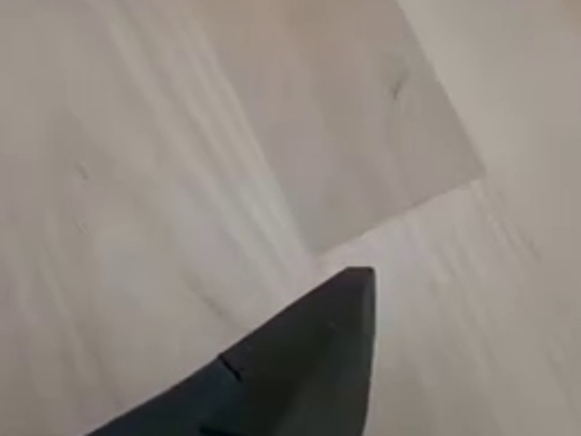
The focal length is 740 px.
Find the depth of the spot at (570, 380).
163 mm

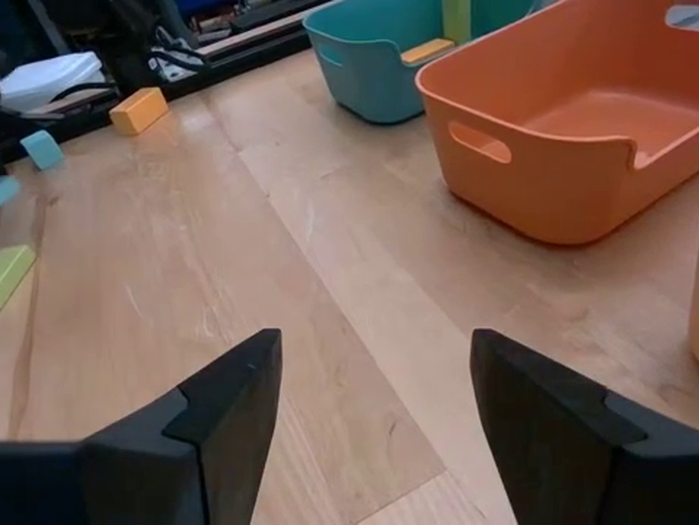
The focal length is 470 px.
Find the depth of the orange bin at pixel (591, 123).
363 mm

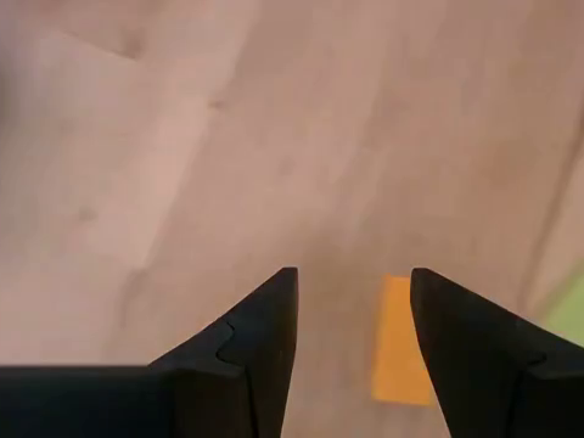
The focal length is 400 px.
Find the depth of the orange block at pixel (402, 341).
186 mm

